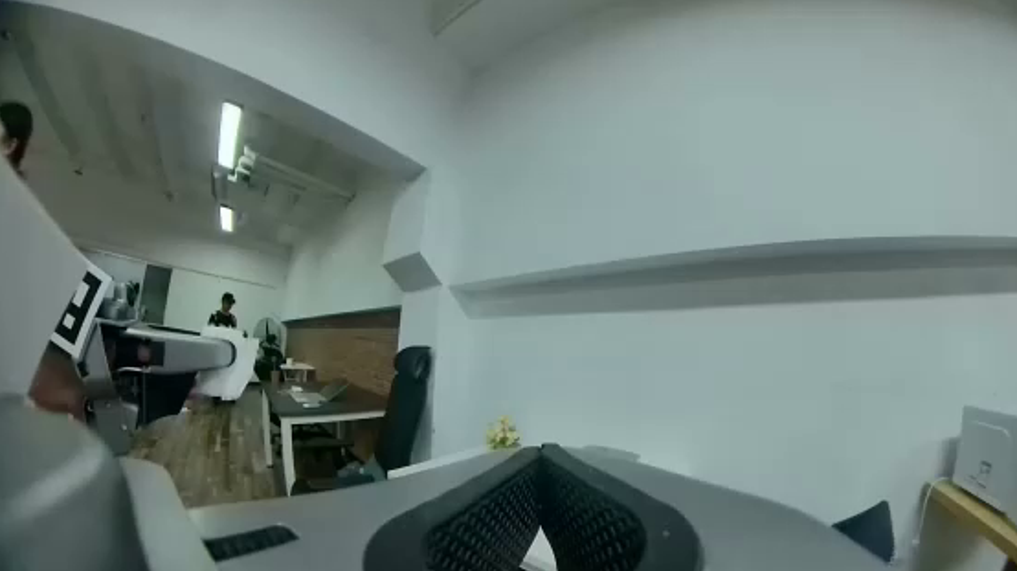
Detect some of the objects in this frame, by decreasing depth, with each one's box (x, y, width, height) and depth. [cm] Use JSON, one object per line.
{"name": "laptop", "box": [290, 382, 59, 24], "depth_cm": 154.9}
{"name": "black office chair", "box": [290, 345, 141, 151], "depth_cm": 112.9}
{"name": "yellow flower", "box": [486, 417, 35, 33], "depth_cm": 104.3}

